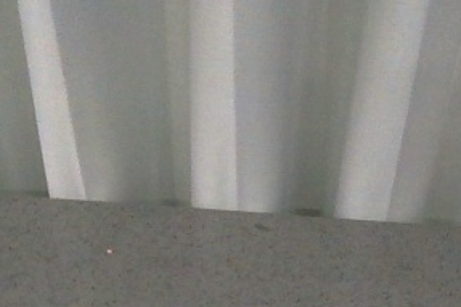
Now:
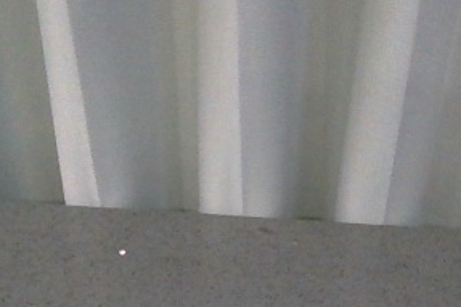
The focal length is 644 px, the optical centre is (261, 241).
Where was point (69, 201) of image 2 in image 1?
[53, 194]
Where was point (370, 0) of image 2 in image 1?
out of view
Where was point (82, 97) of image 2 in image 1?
[65, 84]
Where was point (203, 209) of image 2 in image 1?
[195, 203]
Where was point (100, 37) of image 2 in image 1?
[84, 20]
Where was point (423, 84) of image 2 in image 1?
[432, 74]
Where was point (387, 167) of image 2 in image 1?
[392, 162]
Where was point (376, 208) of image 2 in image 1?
[379, 203]
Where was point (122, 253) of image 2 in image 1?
[109, 252]
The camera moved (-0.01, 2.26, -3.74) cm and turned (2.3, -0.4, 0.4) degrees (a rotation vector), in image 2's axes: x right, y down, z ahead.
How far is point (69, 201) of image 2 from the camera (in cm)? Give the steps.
In image 1: (53, 194)
Lens distortion: small
With the camera's turn undone = (53, 194) rotated by (-2.3, 0.4, -0.4) degrees = (58, 221)
Parallax in y = 221 - 201 = 20 px
Pixels from centre = 221 - 241 = -20 px
Depth = (focal length · move down - pixels from centre · move ahead) / parallax = (644 · 2.26 - (-20) · (-3.74)) / 20 = (1455.44 - 74.8) / 20 = 1380.64 / 20 = 69.0 cm
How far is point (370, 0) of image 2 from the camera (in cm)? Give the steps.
In image 1: out of view, so can't triangulate
Depth ≈ 55.8 cm
